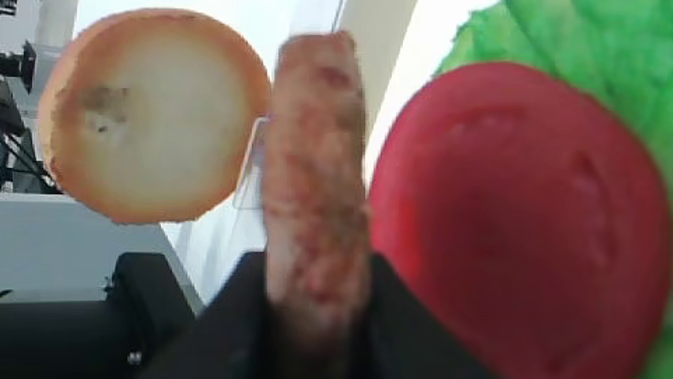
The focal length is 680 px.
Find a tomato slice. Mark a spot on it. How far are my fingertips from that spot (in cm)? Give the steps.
Where the fingertips would meet: pixel (310, 295), depth ≈ 12.2 cm
Tomato slice: pixel (522, 218), depth ≈ 15.4 cm
Ahead = object depth - fingertip depth = 15.4 - 12.2 = 3.2 cm
Right of the fingertips ≈ 4.8 cm
Down from the fingertips ≈ -1.1 cm
Total distance = sqrt(ahead^2 + right^2 + down^2) = sqrt(3.2^2 + 4.8^2 + (-1.1)^2) = 5.9 cm
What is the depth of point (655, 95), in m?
0.139
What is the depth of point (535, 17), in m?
0.163
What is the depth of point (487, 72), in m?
0.163
